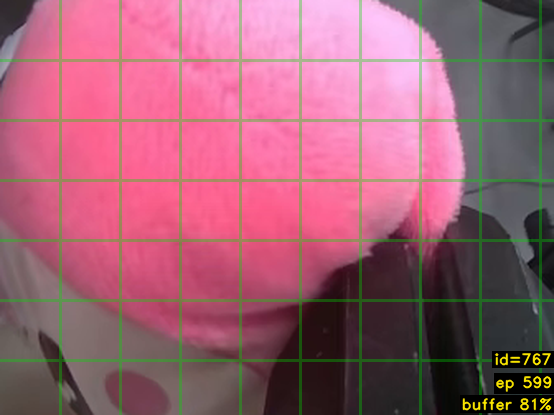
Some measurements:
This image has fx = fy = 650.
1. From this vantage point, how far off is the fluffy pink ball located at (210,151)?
About 6.5 cm.
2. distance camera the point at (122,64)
Approximately 6.8 cm.
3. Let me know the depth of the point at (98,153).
Estimated at 6.8 cm.
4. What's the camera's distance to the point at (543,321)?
It's about 6.4 cm away.
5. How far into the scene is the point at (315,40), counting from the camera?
Its depth is about 6.8 cm.
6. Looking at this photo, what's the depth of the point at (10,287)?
Estimated at 8.5 cm.
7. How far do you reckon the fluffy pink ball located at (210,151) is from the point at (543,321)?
The distance is about 3.8 cm.
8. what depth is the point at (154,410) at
9.1 cm or so.
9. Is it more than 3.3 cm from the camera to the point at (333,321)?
Yep
